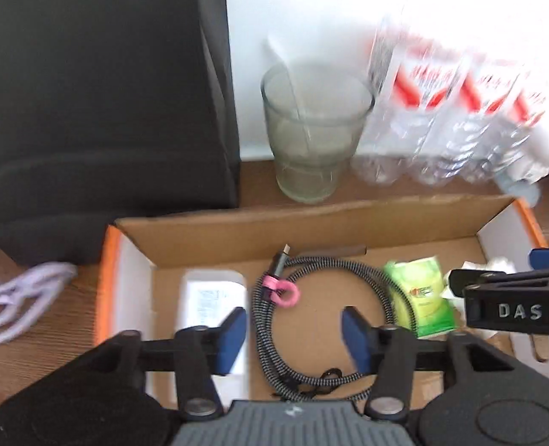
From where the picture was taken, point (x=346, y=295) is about 9.8 inches away.
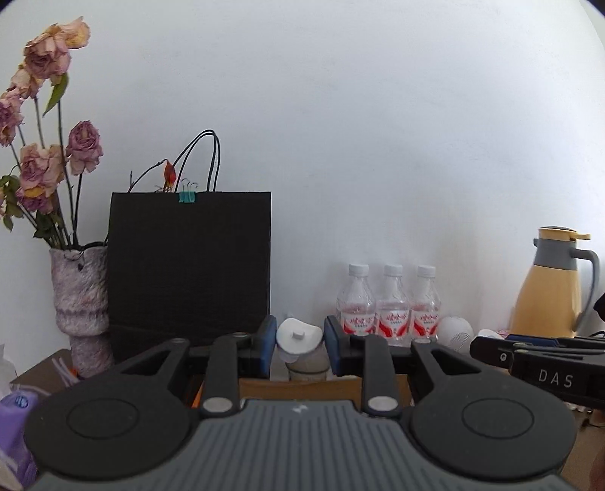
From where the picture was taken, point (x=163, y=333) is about 14.4 inches away.
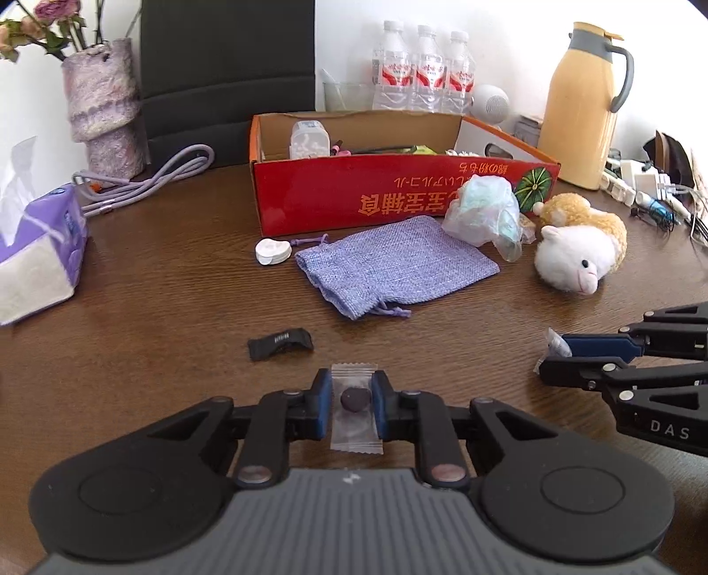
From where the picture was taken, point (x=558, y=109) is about 16.8 inches away.
